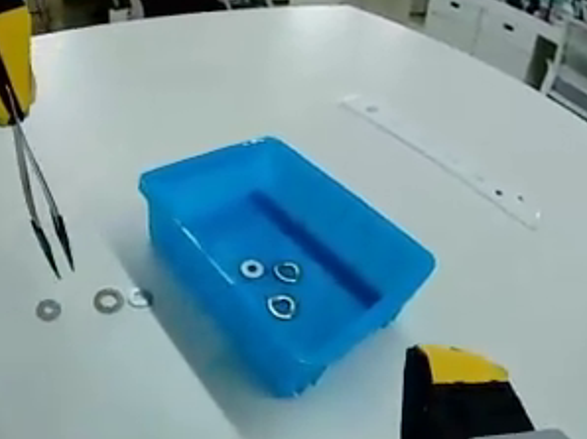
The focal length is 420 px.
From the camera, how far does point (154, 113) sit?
1.408ft

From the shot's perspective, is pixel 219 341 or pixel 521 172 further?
pixel 521 172

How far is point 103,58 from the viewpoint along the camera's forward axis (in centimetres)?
53.3

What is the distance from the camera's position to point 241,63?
0.587m

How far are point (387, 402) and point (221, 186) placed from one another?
0.198m

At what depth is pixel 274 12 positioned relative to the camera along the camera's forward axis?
0.904 m

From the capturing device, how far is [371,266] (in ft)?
0.948

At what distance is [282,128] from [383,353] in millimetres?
277

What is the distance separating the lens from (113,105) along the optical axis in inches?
16.85

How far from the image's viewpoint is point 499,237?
1.243ft

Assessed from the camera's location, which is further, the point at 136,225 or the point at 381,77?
the point at 381,77

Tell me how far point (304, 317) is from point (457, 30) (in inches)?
102.53

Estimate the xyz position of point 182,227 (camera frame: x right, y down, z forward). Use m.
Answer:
(-0.065, 0.005, 0.239)

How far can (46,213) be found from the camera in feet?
0.917

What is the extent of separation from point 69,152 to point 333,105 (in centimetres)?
33.1

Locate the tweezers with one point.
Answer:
[62, 239]

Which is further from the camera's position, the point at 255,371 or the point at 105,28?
the point at 105,28

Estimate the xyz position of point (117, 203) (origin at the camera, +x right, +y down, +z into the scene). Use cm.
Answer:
(-13.8, -1.1, 30.7)
